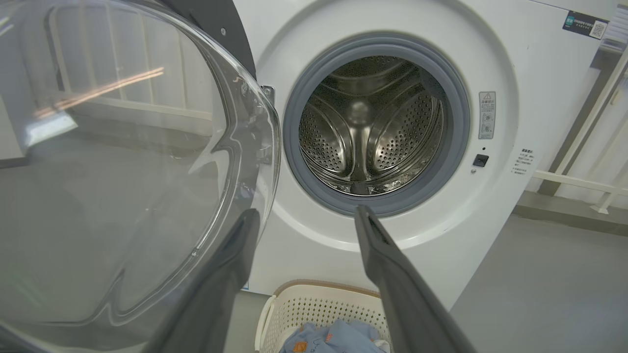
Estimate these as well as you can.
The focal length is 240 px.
Input: How much distance separates the camera from point (513, 121)?
A) 77.2 cm B) 37.1 cm C) 160.9 cm
Output: B)
Input: What is the distance between the camera and point (270, 49)?
A) 36.4 cm B) 79.5 cm
Output: A)
Input: Distance of point (340, 213) from the lens?
A) 48.9 cm B) 28.8 cm
Output: A)
